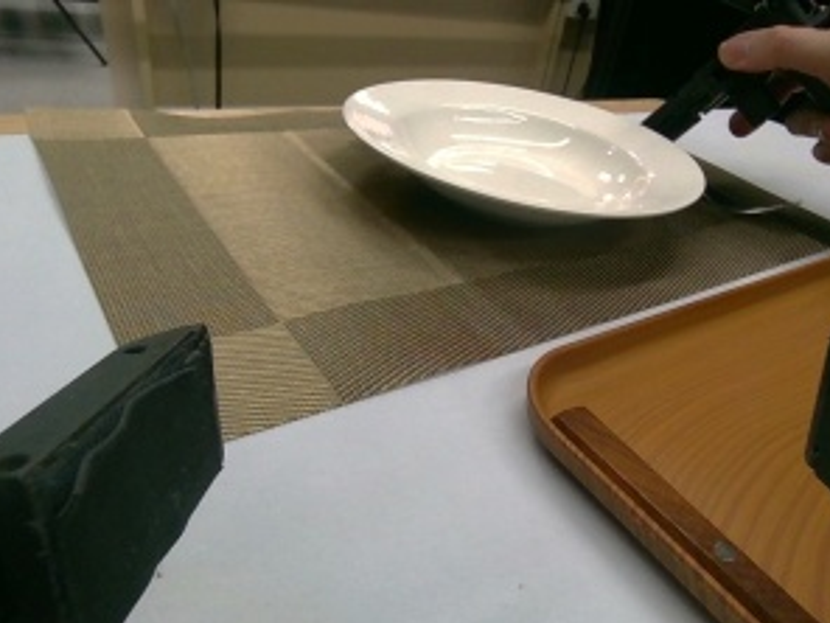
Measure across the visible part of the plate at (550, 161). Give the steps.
Actual span ≈ 20.2 cm
Opposite edges: (343, 110), (696, 198)
Span in the image = √((696 - 343)² + (198 - 110)²) = 364 px
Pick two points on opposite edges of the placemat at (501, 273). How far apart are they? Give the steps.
Actual span ≈ 33.0 cm
Opposite edges: (88, 273), (750, 273)
Span in the image = 750 - 88 = 662 px
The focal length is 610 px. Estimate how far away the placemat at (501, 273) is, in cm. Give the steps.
Depth = focal length · actual span / span in the image = 610 · 33.0 / 662 = 30.4 cm
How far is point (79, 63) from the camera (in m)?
2.590
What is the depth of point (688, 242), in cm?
36.4
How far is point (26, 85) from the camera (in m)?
2.288
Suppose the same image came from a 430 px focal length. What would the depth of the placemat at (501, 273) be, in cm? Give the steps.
Depth = focal length · actual span / span in the image = 430 · 33.0 / 662 = 21.4 cm
